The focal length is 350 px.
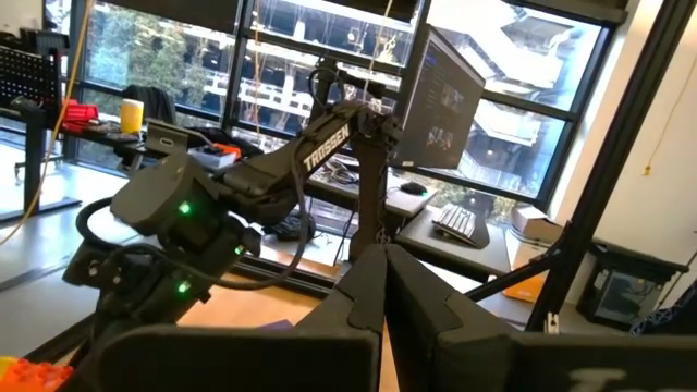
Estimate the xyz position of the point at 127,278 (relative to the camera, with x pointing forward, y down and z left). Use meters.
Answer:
(0.316, 0.071, 0.203)

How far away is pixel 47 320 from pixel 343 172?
159.1 centimetres

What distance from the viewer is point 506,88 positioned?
3.483m

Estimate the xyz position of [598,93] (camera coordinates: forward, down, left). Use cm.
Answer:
(314.0, -95.8, -222.2)

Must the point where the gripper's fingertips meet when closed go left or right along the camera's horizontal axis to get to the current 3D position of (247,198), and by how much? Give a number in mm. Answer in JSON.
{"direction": "left", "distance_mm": 120}

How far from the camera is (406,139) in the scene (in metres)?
1.004

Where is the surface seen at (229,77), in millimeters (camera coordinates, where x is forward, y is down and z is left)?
(3457, -1199, 1208)

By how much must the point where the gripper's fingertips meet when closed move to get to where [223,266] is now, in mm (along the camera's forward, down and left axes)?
(229, 45, 134)

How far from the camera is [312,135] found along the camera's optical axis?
0.459 m

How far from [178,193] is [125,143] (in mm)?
2065

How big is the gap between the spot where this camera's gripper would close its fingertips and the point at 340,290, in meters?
0.038

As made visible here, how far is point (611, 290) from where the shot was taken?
3.151 m

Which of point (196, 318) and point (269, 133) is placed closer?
point (196, 318)

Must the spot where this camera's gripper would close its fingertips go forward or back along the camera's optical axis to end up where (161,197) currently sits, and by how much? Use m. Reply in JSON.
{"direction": "forward", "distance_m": 0.198}

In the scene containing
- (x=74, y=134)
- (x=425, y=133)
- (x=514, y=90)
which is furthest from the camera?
(x=514, y=90)

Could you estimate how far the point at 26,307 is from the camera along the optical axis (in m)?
1.708

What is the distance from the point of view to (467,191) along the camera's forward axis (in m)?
3.663

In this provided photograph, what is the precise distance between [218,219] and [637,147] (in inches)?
136.90

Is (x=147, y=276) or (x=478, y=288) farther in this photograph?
(x=478, y=288)

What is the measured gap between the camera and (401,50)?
339.6cm

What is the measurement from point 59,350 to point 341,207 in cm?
85.0

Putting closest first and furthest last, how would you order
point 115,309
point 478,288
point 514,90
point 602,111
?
1. point 115,309
2. point 478,288
3. point 602,111
4. point 514,90

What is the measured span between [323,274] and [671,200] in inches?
132.63

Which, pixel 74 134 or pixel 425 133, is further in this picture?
pixel 74 134

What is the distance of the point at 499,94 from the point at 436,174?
1005mm

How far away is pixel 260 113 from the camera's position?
3527 millimetres

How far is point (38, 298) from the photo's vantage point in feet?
5.852
